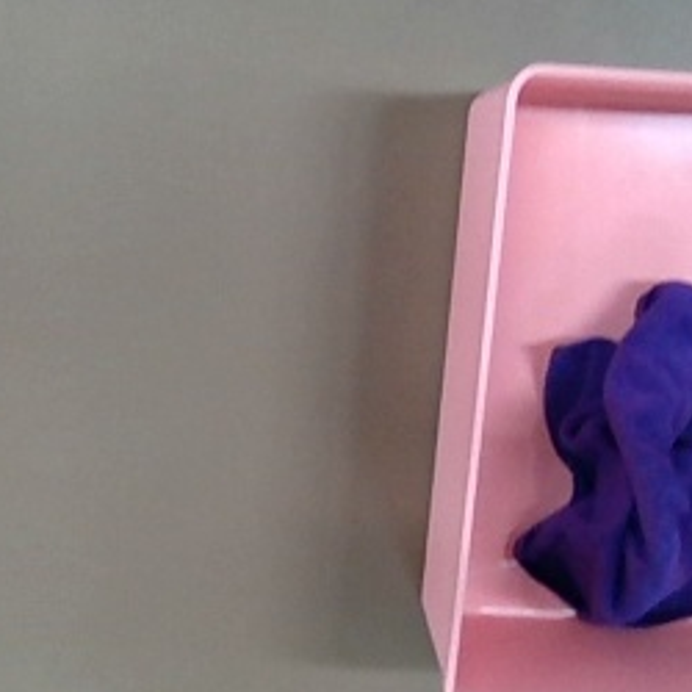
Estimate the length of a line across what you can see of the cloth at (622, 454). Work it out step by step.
True size ≈ 15.4 cm
Edge pixels: (621, 336), (624, 627)
Apparent size = √((624 - 621)² + (627 - 336)²) = 291 px
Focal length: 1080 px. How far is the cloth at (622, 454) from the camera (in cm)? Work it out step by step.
Depth = focal length · true size / apparent size = 1080 · 15.4 / 291 = 57.2 cm
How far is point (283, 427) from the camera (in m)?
0.610
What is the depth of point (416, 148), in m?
0.578
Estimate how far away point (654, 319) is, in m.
0.571
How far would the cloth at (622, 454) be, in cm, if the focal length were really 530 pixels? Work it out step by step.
Depth = focal length · true size / apparent size = 530 · 15.4 / 291 = 28.0 cm
